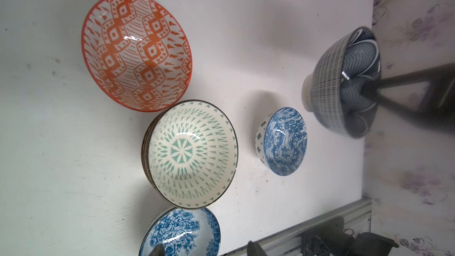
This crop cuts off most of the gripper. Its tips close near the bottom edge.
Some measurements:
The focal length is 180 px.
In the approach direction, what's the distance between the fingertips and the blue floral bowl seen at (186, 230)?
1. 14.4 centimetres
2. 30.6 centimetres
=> 1
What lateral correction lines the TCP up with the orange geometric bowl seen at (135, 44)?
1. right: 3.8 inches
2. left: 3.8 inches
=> 2
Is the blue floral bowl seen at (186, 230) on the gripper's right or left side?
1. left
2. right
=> 1
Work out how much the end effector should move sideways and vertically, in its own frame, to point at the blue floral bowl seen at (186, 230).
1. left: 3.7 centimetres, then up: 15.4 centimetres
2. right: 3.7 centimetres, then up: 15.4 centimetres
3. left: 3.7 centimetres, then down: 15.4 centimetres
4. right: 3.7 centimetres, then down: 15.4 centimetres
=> 3
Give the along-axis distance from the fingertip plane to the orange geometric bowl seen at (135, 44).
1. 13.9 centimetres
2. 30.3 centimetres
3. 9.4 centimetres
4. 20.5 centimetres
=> 4
